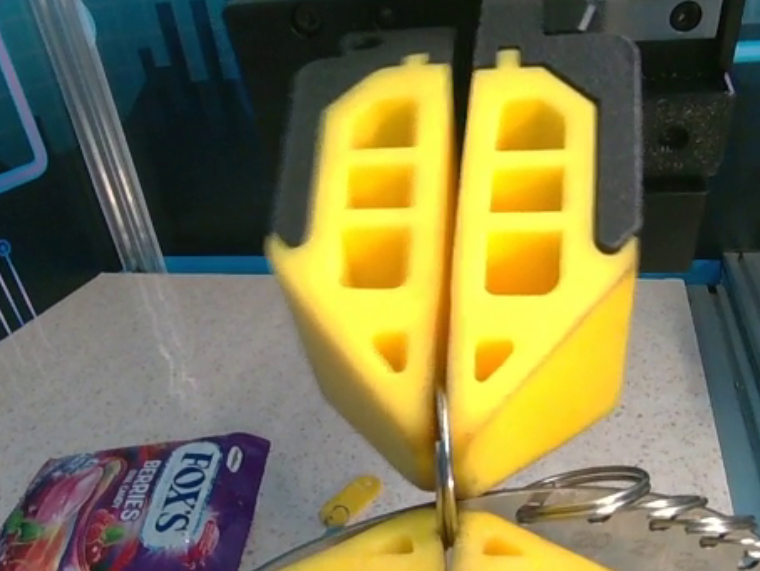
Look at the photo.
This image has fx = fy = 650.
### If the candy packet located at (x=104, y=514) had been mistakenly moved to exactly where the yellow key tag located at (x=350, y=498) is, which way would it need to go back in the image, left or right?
left

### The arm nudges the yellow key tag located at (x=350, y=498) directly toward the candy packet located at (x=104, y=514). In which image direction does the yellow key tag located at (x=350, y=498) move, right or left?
left

